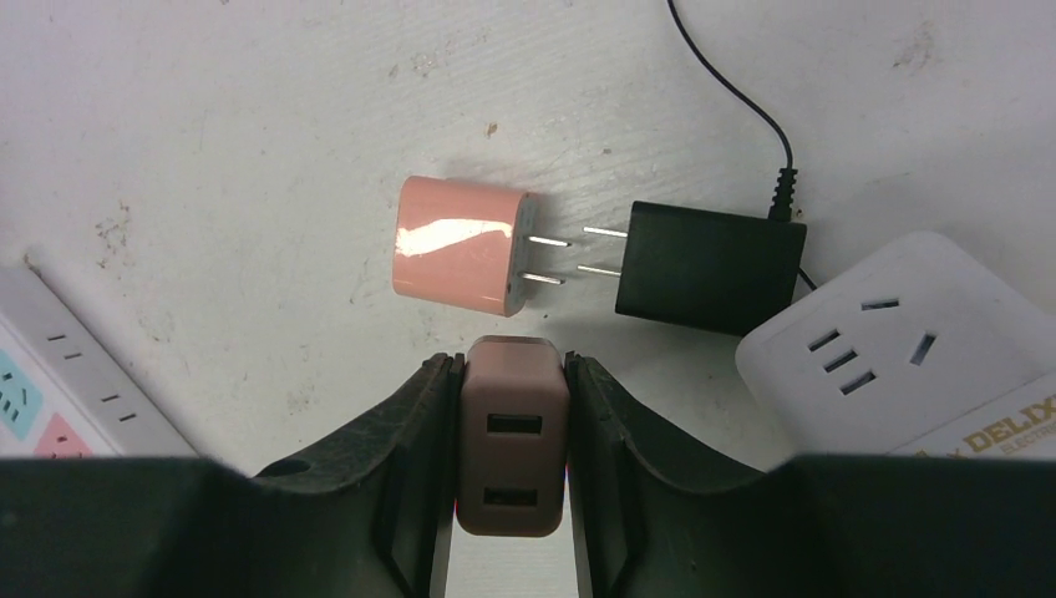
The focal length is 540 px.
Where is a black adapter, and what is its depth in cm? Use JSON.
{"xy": [709, 270], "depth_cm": 15.6}
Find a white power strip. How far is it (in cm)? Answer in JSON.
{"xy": [79, 411], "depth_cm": 24.4}
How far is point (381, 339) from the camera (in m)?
0.223
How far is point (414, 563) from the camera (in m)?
0.087
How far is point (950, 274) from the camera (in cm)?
11.6
